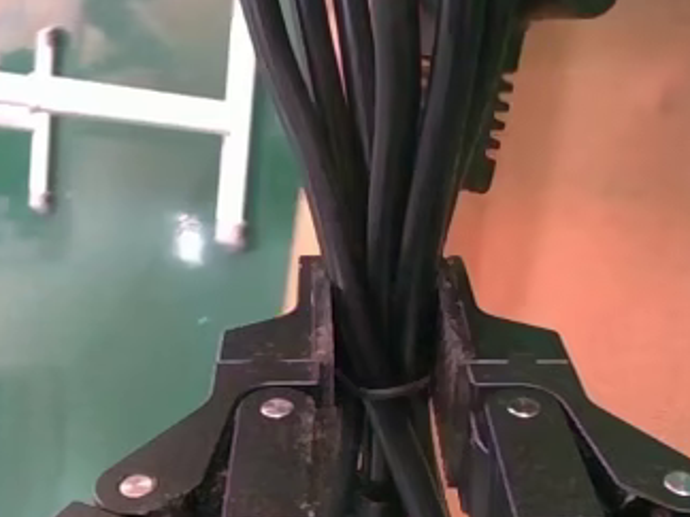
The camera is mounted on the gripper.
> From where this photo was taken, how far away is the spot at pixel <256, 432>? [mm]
Looks like 115 mm.
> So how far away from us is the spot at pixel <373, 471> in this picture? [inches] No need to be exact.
6 in.
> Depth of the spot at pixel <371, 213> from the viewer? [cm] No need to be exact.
Maybe 14 cm.
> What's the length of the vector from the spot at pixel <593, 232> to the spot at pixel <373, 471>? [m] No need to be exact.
I'd say 0.19 m.
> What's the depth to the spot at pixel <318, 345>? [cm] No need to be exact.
The depth is 14 cm.
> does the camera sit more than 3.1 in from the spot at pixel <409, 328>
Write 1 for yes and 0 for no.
1
